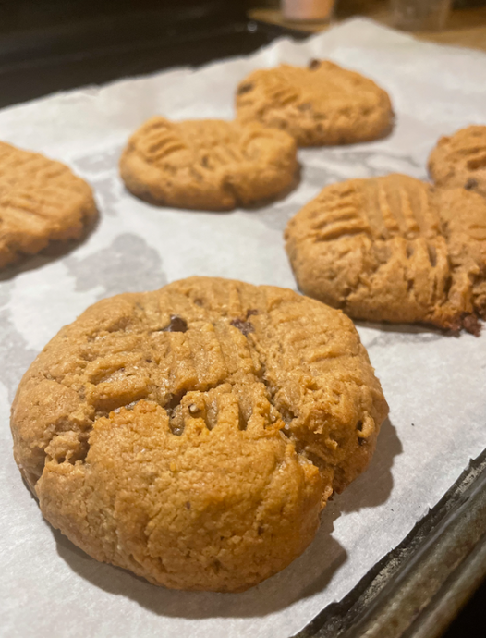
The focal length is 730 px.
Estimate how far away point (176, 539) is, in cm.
13.1
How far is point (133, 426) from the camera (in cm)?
13.9
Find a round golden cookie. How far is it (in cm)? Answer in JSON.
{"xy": [197, 430], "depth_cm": 13.8}
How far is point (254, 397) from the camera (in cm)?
14.5
